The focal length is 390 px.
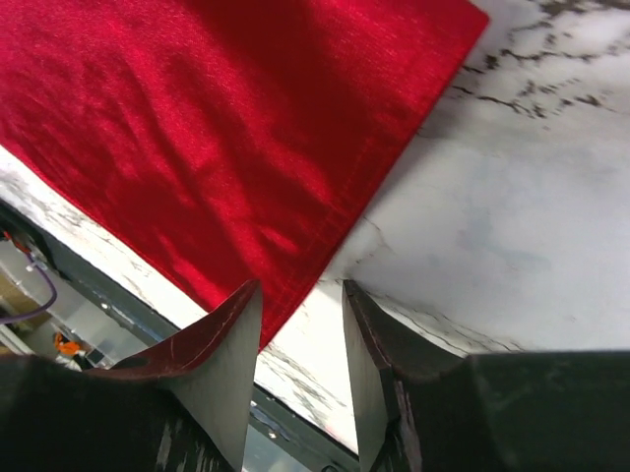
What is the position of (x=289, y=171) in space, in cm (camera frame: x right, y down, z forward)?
(-0.9, -2.1, 12.1)

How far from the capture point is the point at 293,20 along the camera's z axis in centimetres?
8.8

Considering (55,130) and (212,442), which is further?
(55,130)

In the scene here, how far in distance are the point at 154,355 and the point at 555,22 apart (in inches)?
3.81

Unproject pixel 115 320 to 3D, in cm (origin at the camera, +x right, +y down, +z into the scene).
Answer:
(-25.0, 10.2, 47.5)

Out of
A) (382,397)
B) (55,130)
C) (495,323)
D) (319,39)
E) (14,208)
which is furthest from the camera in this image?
(14,208)

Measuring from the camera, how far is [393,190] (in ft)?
0.35

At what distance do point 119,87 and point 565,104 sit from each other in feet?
0.48

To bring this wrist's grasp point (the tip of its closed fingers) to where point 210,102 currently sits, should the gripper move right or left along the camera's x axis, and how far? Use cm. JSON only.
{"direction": "left", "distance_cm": 2.8}

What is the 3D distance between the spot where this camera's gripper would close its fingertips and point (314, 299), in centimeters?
2.5

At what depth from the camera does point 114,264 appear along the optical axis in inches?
12.73

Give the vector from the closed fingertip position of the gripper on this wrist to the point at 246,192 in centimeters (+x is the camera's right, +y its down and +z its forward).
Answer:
(-2.0, -3.6, -0.8)

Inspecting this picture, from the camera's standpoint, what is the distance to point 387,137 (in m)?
0.09

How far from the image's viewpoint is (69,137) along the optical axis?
0.20 m

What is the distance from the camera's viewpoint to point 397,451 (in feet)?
0.21

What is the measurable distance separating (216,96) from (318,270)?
7.1 centimetres

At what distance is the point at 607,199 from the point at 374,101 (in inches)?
2.09

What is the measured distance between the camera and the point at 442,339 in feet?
0.46

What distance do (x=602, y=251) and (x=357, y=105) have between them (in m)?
0.07

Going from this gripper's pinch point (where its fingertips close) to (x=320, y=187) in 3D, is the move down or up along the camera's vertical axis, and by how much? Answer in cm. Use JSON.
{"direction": "up", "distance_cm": 3.5}

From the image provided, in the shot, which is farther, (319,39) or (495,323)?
(495,323)

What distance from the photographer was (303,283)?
161 mm

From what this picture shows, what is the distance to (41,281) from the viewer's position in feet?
2.17

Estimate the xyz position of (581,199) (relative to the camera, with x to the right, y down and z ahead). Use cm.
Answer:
(5.6, -0.8, 8.1)

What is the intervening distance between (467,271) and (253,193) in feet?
0.25

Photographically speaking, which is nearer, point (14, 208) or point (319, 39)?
point (319, 39)

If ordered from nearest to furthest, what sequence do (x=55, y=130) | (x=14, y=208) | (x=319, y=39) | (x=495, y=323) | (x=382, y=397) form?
(x=382, y=397) < (x=319, y=39) < (x=495, y=323) < (x=55, y=130) < (x=14, y=208)
